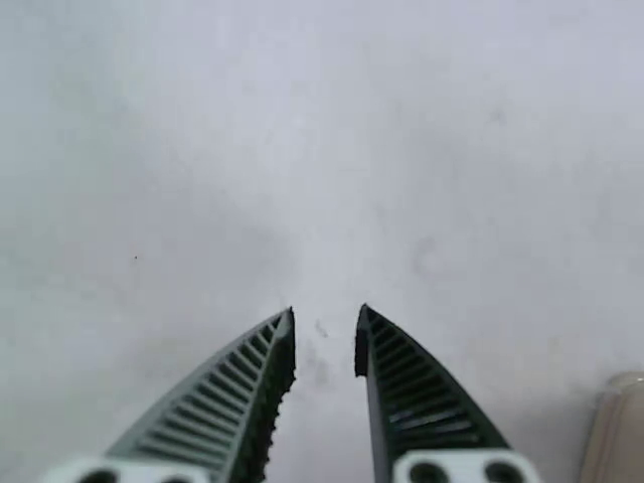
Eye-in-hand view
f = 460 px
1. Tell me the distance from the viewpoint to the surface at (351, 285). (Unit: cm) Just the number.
17.2
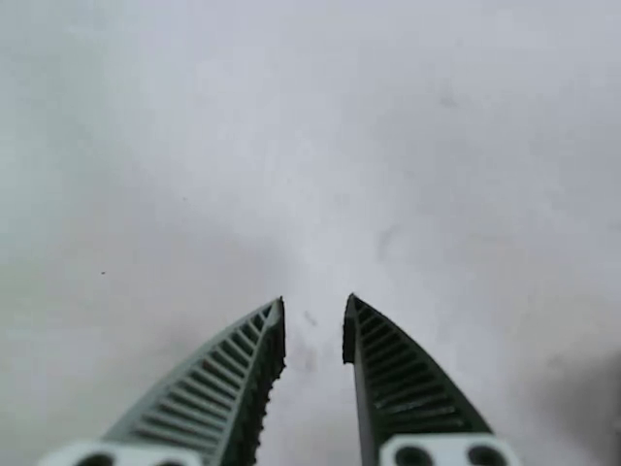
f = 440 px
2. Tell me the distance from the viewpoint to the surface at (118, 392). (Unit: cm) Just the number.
16.1
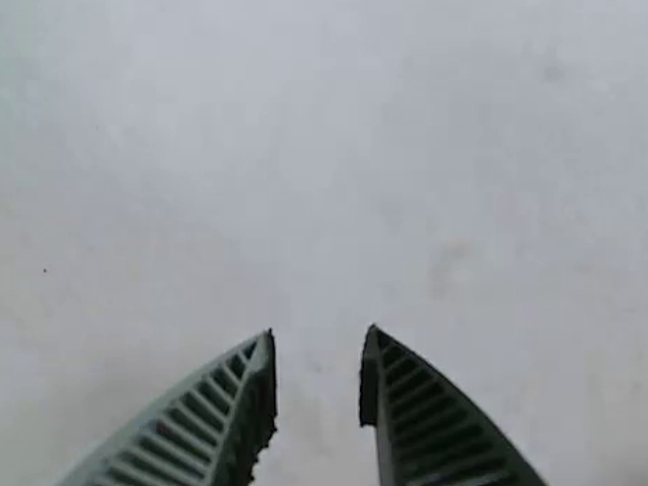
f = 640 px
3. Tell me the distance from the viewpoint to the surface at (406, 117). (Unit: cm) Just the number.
17.5
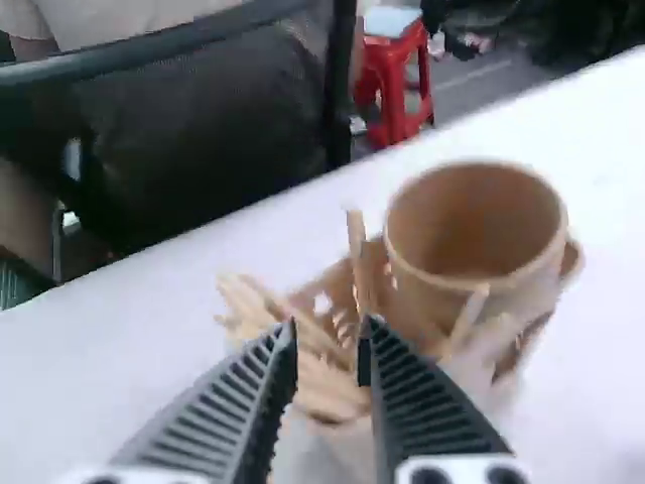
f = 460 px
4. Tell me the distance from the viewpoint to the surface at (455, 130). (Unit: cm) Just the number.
45.2
